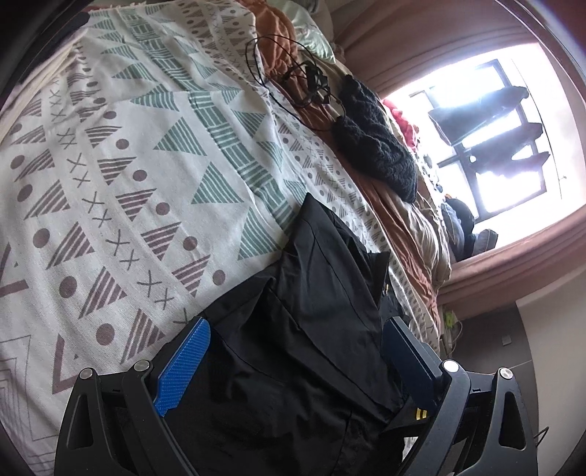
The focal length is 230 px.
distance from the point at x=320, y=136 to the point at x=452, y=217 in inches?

Approx. 56.3 inches

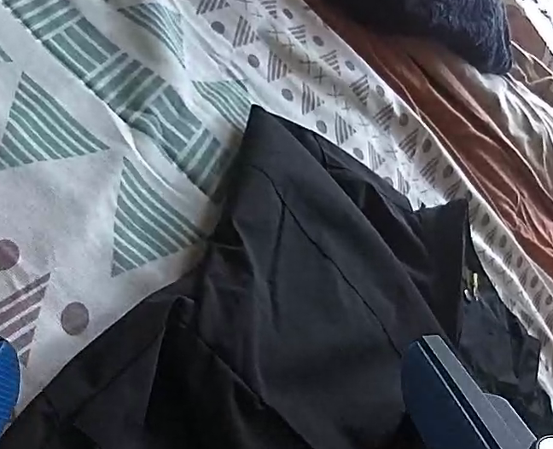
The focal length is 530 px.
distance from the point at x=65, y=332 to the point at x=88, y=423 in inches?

Approx. 2.0 inches

